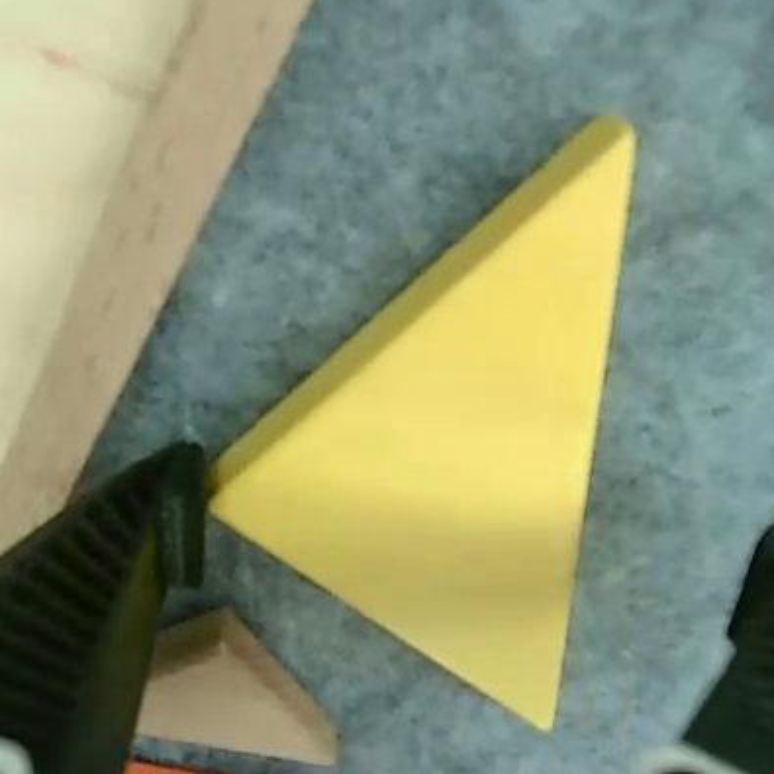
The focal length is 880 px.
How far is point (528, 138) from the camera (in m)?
0.099
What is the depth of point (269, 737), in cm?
14.0
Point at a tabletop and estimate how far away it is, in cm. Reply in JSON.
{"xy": [706, 10], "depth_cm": 9.2}
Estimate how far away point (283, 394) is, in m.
0.117
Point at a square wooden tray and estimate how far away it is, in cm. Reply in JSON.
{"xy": [196, 167], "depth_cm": 9.2}
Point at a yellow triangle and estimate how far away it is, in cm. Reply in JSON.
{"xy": [453, 481], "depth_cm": 10.7}
